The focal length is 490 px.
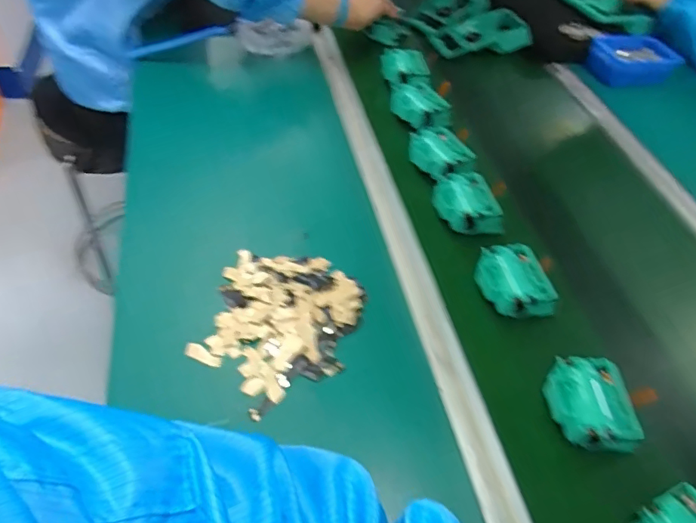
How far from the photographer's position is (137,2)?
81.2cm

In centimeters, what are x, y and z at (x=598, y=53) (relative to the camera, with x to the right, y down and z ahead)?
(47.1, -39.0, 91.9)

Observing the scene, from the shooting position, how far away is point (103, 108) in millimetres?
900

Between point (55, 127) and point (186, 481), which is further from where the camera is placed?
point (55, 127)

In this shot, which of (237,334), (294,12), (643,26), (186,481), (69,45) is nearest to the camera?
(186,481)

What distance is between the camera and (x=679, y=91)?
35.37 inches

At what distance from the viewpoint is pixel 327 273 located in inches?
21.18

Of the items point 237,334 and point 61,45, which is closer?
point 237,334

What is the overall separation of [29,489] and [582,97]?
991 mm

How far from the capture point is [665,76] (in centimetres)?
91.4

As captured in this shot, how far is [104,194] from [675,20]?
4.937 feet

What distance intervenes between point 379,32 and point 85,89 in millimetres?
548

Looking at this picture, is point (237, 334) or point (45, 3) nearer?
point (237, 334)

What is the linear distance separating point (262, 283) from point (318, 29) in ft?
1.982

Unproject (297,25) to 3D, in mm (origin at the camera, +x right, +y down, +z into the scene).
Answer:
(-86, -405, 841)

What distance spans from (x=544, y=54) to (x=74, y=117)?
920 mm

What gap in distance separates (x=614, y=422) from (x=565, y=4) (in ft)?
3.197

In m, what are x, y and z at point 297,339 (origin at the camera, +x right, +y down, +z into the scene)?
(-0.049, 0.076, 0.475)

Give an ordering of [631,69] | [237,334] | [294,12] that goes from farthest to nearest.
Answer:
1. [631,69]
2. [294,12]
3. [237,334]

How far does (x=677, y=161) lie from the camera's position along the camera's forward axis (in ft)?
2.894

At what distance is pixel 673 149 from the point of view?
887 mm

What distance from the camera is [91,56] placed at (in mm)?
836

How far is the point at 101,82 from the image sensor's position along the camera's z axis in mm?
856
